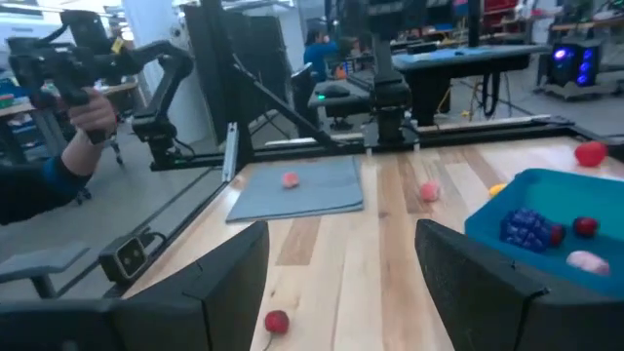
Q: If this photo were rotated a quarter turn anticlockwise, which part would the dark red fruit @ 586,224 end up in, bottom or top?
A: Top.
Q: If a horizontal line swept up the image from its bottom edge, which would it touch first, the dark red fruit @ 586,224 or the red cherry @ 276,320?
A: The red cherry.
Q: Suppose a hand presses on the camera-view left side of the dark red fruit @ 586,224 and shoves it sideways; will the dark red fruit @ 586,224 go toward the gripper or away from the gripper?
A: Away from the gripper.
